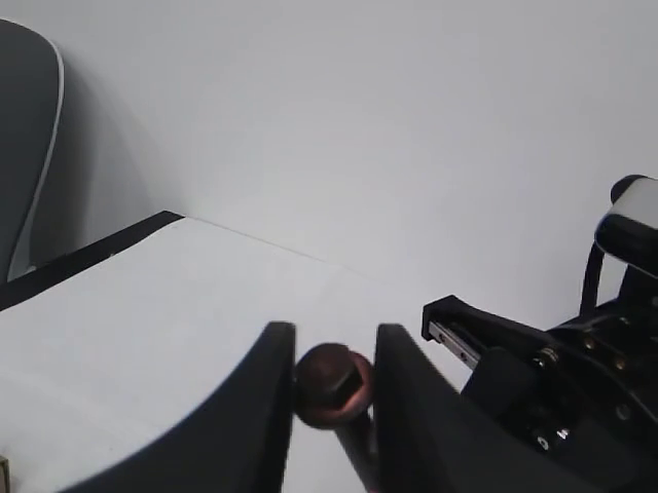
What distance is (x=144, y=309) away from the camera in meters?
0.589

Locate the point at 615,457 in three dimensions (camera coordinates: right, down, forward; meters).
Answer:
(0.088, 0.072, 0.158)

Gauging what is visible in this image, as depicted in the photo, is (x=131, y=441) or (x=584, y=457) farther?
(x=131, y=441)

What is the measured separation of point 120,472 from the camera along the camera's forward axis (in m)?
0.061

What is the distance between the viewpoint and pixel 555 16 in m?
0.495

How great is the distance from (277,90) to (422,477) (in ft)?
2.097

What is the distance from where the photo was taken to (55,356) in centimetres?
50.8

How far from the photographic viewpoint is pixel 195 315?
0.589 meters

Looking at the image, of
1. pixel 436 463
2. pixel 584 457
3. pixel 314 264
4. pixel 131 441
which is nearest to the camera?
pixel 436 463

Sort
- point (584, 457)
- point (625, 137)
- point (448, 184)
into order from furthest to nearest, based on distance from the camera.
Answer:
point (448, 184), point (625, 137), point (584, 457)

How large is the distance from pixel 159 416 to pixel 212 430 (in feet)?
1.425

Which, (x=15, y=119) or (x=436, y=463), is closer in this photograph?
(x=436, y=463)

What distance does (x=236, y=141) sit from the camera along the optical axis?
0.726 m

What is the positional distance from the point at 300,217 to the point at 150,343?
0.274 metres

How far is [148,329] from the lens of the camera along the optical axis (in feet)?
1.837

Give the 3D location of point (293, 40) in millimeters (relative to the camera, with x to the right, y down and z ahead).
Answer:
(-45, -228, 631)

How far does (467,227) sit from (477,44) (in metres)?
0.211

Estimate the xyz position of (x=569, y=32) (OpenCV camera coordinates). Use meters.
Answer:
(0.231, -0.186, 0.496)

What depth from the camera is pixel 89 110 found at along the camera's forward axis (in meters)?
0.829

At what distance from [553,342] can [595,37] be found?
408mm

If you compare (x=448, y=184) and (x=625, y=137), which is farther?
(x=448, y=184)

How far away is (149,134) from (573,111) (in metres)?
0.596

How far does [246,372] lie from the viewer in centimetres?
9.1
